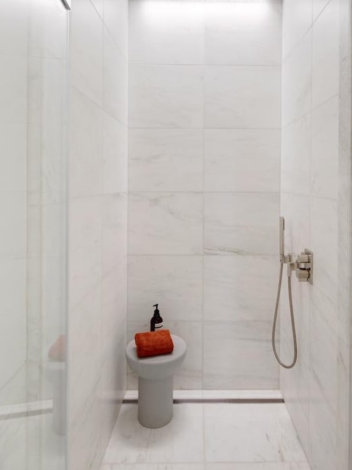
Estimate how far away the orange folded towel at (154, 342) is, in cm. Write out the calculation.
Edges: (135, 347), (173, 341)
True span ~ 18.5 cm
Span in pixels = sqrt((173 - 135)**2 + (347 - 341)**2) = 38 px
Focal length ~ 370 px
Depth = focal length * true span / span in pixels = 370 * 18.5 / 38 = 180.1 cm
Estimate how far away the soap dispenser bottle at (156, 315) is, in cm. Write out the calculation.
Edges: (156, 303), (156, 330)
True span ~ 14.5 cm
Span in pixels = 330 - 303 = 27 px
Depth = focal length * true span / span in pixels = 370 * 14.5 / 27 = 198.7 cm
